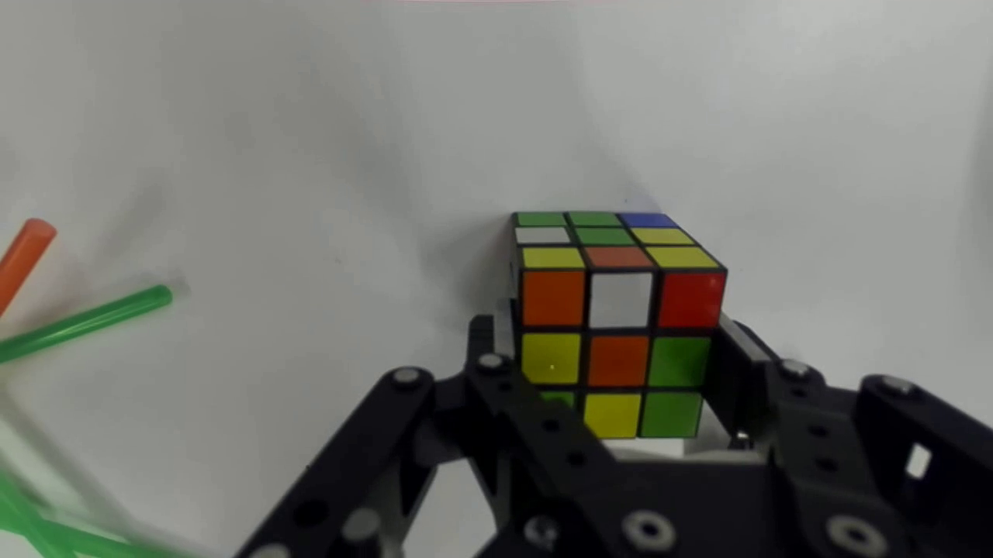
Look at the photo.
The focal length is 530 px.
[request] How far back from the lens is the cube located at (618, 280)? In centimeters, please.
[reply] 14.0 centimeters
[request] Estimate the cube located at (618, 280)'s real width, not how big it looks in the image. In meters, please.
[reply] 0.056 meters
